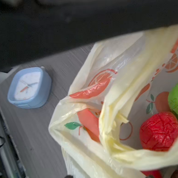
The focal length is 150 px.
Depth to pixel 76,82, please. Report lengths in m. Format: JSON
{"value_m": 0.165}

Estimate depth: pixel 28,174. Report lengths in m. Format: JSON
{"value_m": 0.329}

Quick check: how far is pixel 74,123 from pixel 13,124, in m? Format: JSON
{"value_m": 0.299}

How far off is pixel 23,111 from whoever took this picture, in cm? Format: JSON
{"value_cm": 41.6}

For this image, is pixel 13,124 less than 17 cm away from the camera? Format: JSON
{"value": false}

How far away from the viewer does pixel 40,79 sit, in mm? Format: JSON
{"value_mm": 375}

